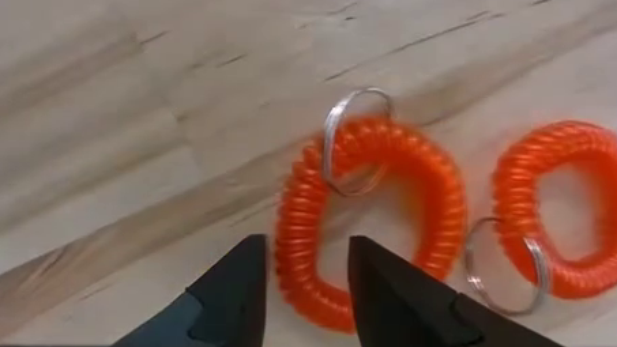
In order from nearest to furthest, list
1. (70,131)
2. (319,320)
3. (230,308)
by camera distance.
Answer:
(230,308)
(70,131)
(319,320)

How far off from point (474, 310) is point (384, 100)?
5.2 centimetres

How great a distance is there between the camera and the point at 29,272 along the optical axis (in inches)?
3.81

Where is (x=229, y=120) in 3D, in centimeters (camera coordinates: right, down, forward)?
(-1.8, -1.2, 9.7)

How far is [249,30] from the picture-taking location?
9.2 cm

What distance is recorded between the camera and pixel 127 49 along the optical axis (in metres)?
0.09

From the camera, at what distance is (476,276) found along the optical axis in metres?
0.12

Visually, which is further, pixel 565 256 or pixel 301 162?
pixel 565 256

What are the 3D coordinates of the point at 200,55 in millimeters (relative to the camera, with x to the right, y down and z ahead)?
(-23, -25, 92)

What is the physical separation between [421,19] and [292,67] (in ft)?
0.10

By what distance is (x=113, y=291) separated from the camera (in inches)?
4.06

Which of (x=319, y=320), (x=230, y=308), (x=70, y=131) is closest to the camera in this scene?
(x=230, y=308)

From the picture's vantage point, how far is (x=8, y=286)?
97mm

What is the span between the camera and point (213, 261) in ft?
0.35

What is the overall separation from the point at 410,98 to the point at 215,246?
0.191 ft

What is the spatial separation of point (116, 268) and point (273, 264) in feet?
0.12

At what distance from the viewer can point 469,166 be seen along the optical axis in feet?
0.38

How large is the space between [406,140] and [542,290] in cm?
5.5

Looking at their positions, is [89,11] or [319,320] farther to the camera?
[319,320]

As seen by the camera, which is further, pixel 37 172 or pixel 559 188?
pixel 559 188

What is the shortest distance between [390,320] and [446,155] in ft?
0.15

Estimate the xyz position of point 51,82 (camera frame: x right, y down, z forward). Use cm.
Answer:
(-5.3, -1.9, 8.6)

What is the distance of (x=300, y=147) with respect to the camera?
0.10 m
